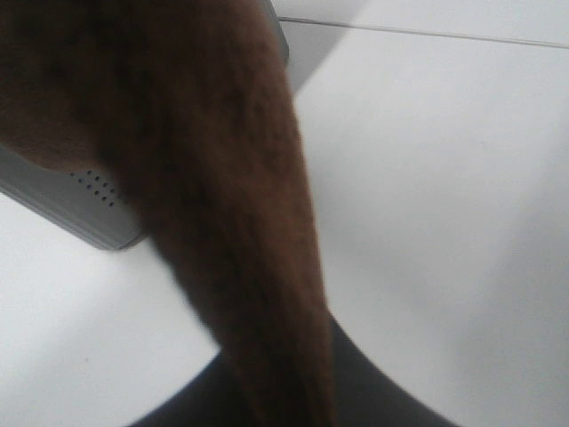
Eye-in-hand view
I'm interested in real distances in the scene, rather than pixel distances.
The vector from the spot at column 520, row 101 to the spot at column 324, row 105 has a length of 0.155 metres.
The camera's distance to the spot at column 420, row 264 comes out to 0.301 metres.
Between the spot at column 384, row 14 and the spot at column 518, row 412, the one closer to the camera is the spot at column 518, row 412.
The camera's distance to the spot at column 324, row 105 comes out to 0.401 metres.
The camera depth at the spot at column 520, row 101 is 0.337 metres.
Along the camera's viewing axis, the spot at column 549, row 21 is 0.366 metres out.
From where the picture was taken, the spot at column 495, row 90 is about 0.349 metres away.
